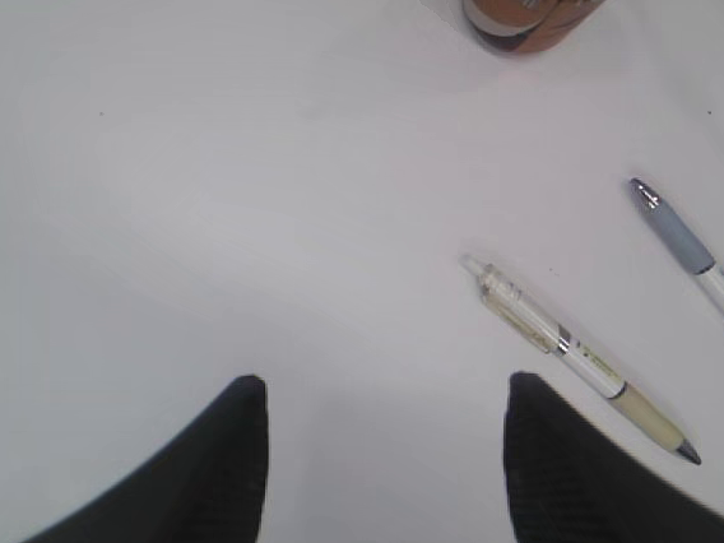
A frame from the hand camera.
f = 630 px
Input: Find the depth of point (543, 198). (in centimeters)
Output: Approx. 29.8 cm
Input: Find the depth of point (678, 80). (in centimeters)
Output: Approx. 31.0 cm
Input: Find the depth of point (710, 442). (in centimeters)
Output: Approx. 30.5 cm
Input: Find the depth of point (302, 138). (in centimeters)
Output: Approx. 28.3 cm
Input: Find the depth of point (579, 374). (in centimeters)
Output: Approx. 29.3 cm
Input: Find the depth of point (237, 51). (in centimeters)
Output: Approx. 28.0 cm
